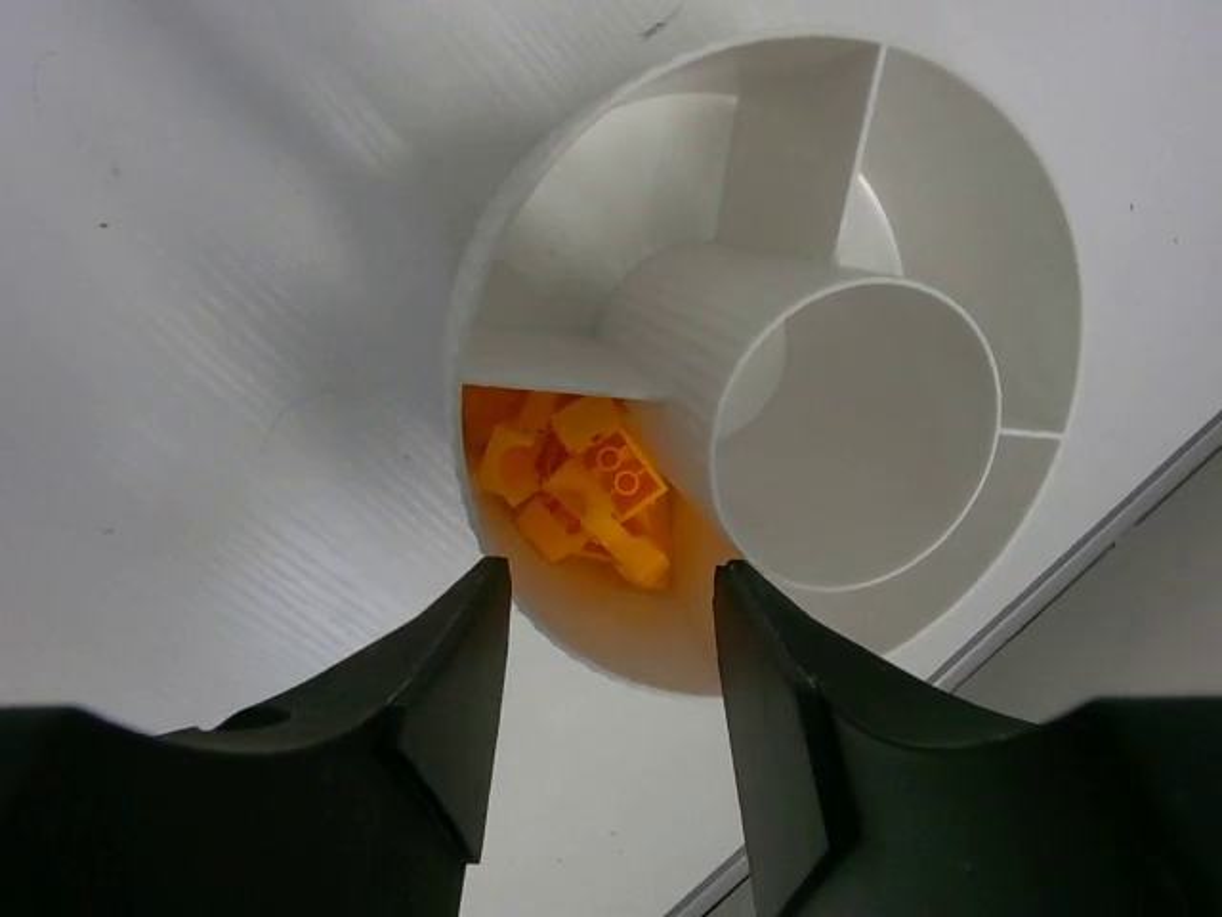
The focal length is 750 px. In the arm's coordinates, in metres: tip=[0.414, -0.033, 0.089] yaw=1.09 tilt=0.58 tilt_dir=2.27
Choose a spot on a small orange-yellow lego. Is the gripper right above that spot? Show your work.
Small orange-yellow lego: at (558, 457)
Where the gripper would land: (564, 491)
Error right in the image ≈ -0.001 m
Error up in the image ≈ 0.008 m
Image right, in the arm's axes = (cos(yaw), sin(yaw)) = (cos(1.09), sin(1.09)) = (0.462, 0.887)
Image up, in the arm's axes = (-sin(yaw), cos(yaw)) = (-0.887, 0.462)
Move = error right × image right + error up × image up = -0.001 × (0.462, 0.887) + 0.008 × (-0.887, 0.462) = (-0.008, 0.003) m
New position = tip + move = (0.414, -0.033) + (-0.008, 0.003) = (0.406, -0.030) m
Length of the move = √((-0.008)² + 0.003²) = 0.009 m
Lined up (within 0.02 m)? 0.009 < 0.02, so yes
